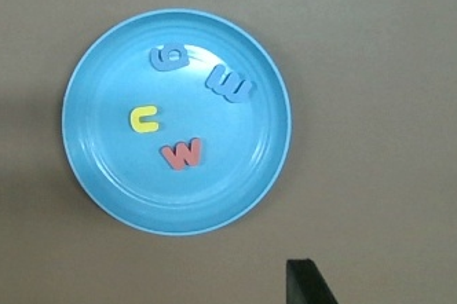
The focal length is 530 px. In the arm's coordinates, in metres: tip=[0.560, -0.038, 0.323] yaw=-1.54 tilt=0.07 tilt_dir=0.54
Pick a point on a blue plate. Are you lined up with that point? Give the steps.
Blue plate: pixel (176, 116)
Where the gripper would land: (162, 121)
Offset right in the image: about 0.012 m
Offset up in the image: about 0.005 m
Image right, in the arm's axes = (cos(yaw), sin(yaw)) = (cos(-1.54), sin(-1.54)) = (0.031, -1.000)
Image up, in the arm's axes = (-sin(yaw), cos(yaw)) = (1.000, 0.031)
Move = offset right * image right + offset up * image up = 0.012 * (0.031, -1.000) + 0.005 * (1.000, 0.031) = (0.005, -0.012) m
Target = tip + move = (0.560, -0.038) + (0.005, -0.012) = (0.565, -0.050) m
Distance to move = sqrt(0.005^2 + (-0.012)^2) = 0.013 m
Lined up (within 0.02 m)? 0.013 < 0.02, so yes
